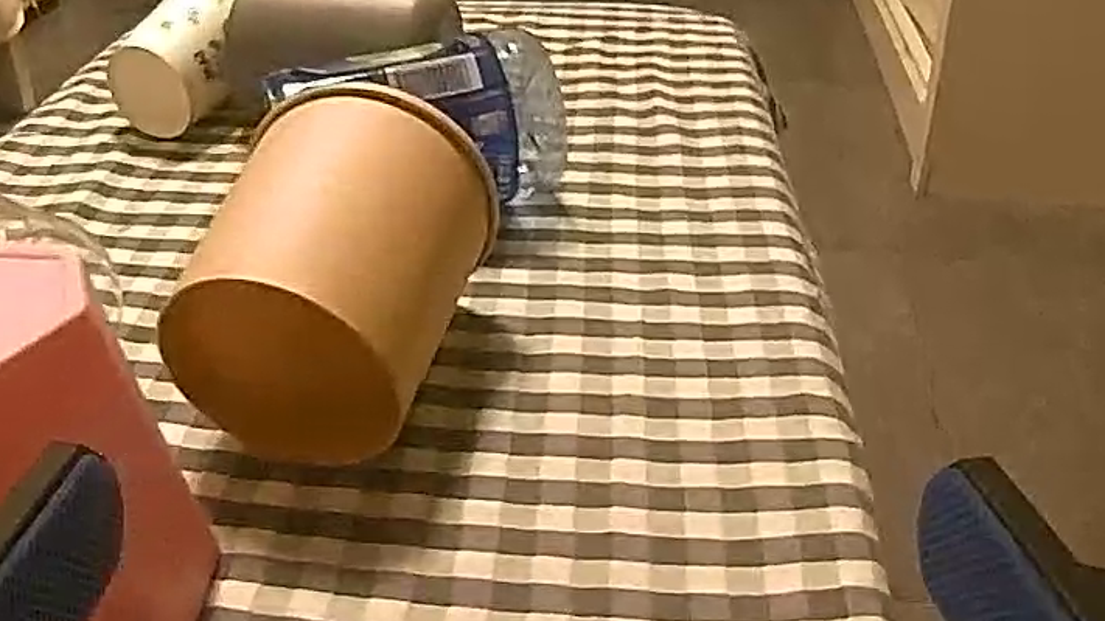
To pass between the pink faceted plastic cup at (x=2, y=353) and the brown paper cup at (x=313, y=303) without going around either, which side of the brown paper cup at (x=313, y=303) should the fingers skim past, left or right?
left
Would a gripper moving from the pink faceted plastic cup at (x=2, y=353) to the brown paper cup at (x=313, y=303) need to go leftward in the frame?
no
